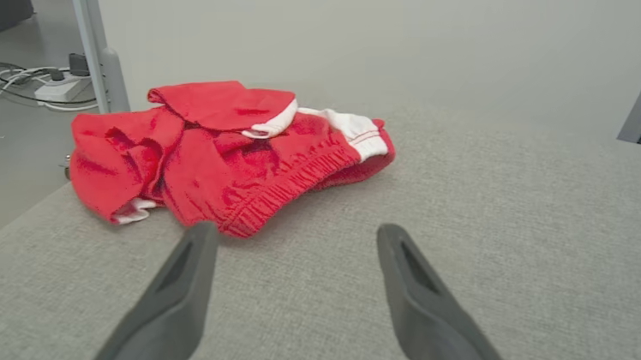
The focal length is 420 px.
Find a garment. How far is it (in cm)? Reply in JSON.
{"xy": [217, 156], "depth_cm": 26.5}
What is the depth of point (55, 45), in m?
1.692
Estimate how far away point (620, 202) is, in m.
0.282
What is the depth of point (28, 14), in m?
1.985
